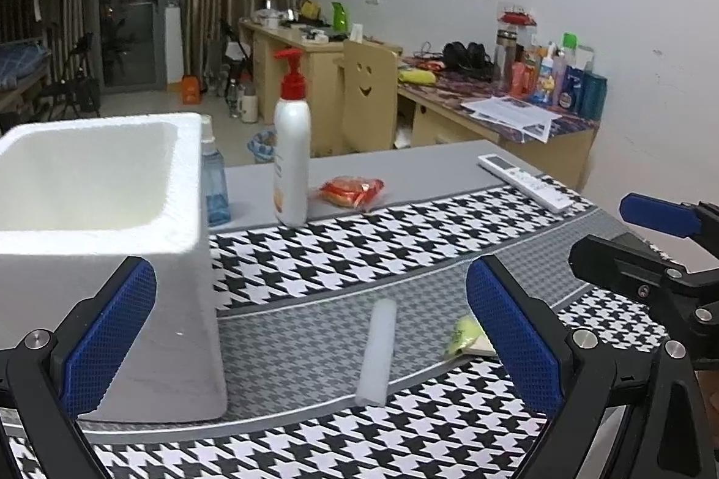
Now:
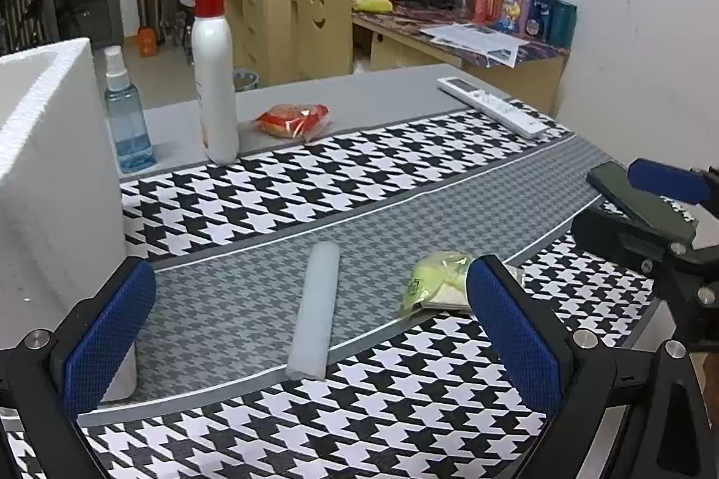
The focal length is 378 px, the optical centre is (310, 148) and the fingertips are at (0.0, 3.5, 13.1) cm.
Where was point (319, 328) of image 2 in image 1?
[381, 366]
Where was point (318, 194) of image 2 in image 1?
[376, 259]
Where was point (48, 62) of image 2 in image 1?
[173, 135]
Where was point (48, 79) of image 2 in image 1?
[184, 155]
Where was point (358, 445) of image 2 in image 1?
[409, 457]
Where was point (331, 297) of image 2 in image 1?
[390, 343]
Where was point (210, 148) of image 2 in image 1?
[283, 212]
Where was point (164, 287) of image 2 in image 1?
[247, 329]
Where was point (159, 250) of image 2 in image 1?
[241, 298]
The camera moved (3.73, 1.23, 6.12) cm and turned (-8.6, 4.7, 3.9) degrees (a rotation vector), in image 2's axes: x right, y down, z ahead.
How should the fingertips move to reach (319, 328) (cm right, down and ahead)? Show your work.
Same point in image 1: (381, 366)
Lens distortion: too large to triangulate
Depth: about 21.6 cm
Right of the camera: about 0.5 cm
Down from the camera: about 11.2 cm
Offset = (right, down, depth) - fingertips = (0.5, 11.2, 21.6) - (0.0, 3.5, 13.1) = (0.5, 7.7, 8.5) cm
If I closed now, would that point be between the fingertips? no
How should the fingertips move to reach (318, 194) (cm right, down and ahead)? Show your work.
Same point in image 1: (376, 259)
Lens distortion: too large to triangulate
Depth: about 34.6 cm
Right of the camera = (x - centre x) * depth / focal length = (318 - 310) * 34.6 / 378 = 0.7 cm
Down from the camera = (y - centre y) * depth / focal length = (194 - 148) * 34.6 / 378 = 4.2 cm
Offset = (right, down, depth) - fingertips = (0.7, 4.2, 34.6) - (0.0, 3.5, 13.1) = (0.7, 0.7, 21.5) cm
If I closed now, would that point be between the fingertips? no
